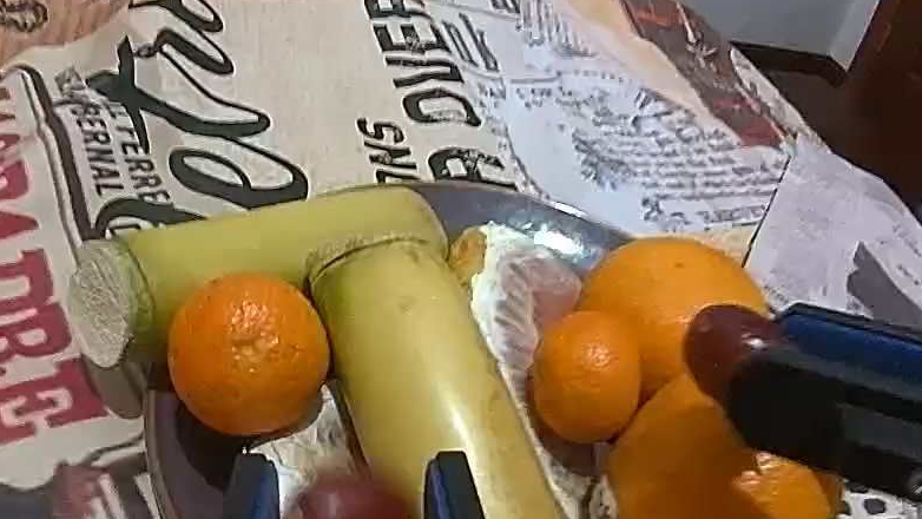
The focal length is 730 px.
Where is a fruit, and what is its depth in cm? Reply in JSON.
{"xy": [247, 348], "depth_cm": 15.6}
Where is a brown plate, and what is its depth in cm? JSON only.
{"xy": [188, 455], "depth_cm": 17.5}
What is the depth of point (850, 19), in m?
1.81
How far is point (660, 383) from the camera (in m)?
0.19
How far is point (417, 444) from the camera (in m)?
0.15
